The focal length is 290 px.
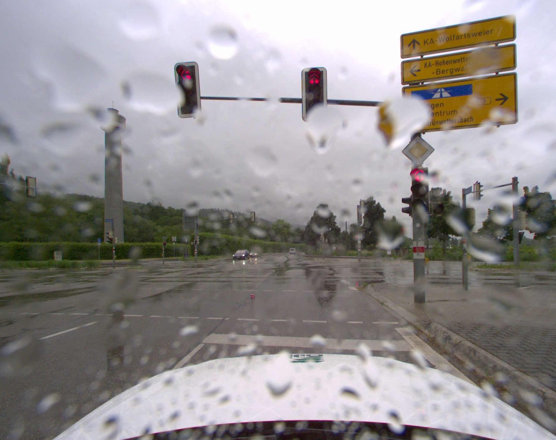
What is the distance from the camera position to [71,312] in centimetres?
717

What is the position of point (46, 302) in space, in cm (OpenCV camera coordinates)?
(-680, 244, 884)

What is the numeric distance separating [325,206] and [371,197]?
1095 cm

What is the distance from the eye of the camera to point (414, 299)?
7.26 m

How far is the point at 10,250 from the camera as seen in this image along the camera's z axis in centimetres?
4215

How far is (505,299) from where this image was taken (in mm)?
7383

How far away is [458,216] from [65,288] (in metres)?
41.3

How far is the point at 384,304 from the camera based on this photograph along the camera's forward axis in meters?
7.10

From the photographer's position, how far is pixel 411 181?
740 cm

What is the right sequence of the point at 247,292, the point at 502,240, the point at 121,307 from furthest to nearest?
the point at 502,240 > the point at 247,292 > the point at 121,307

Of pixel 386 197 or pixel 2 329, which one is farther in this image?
pixel 386 197

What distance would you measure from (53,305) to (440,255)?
41027mm

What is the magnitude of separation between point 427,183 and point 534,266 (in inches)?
568

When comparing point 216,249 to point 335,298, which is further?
point 216,249

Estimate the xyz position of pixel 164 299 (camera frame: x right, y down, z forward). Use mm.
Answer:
(-3283, 2323, 8546)

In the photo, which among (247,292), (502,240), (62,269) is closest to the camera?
(247,292)

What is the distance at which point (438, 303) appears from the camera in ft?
22.6

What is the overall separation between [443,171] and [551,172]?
8.75 ft

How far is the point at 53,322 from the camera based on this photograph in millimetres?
6196

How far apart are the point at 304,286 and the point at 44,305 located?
7.85 m

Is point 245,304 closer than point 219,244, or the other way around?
point 245,304

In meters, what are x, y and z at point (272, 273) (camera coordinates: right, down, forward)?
(-0.27, 3.13, 16.99)

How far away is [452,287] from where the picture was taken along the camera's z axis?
9757mm
